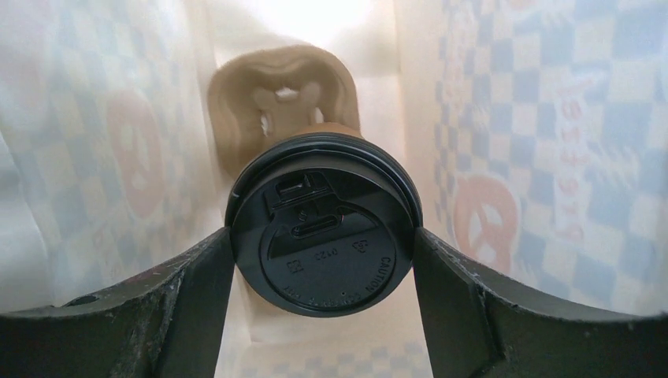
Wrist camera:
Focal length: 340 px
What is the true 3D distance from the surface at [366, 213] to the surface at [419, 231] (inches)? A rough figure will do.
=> 1 inch
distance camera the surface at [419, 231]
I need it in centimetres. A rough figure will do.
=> 14 centimetres
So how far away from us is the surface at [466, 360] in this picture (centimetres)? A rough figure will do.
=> 9 centimetres
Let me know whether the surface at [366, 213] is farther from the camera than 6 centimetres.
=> yes
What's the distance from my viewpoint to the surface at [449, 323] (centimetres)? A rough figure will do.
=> 10 centimetres
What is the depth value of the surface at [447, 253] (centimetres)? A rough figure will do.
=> 11 centimetres
